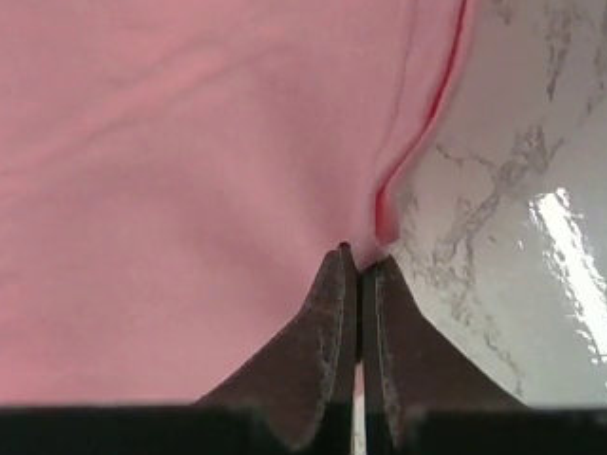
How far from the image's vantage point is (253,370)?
0.297 feet

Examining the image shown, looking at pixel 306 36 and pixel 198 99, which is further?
pixel 198 99

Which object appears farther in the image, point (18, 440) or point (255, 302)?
point (255, 302)

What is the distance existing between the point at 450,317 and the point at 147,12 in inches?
6.28

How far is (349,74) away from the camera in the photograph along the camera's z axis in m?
0.23

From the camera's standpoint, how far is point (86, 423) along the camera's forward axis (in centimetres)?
3.6

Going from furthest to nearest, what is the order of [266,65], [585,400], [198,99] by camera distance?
[198,99]
[266,65]
[585,400]

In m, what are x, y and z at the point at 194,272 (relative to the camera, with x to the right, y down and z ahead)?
(-0.044, 0.018, 0.309)

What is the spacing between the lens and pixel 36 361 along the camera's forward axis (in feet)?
1.27

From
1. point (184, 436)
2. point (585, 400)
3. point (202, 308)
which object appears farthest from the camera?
point (202, 308)

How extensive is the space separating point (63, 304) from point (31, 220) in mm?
43

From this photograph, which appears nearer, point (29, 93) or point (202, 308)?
point (202, 308)

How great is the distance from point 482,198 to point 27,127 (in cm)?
22.3

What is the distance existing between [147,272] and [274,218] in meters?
0.08

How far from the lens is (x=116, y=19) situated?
0.961 feet

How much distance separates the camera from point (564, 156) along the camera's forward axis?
205mm

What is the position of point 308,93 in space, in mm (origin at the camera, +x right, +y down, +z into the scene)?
(2, -45, 246)

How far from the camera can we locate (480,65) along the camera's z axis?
21.1 cm

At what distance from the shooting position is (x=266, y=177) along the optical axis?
0.27 meters

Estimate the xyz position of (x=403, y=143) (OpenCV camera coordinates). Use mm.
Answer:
(31, -26, 229)

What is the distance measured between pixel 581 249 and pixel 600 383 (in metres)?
0.04

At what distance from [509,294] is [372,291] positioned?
123mm

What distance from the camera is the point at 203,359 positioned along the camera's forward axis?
1.061 ft
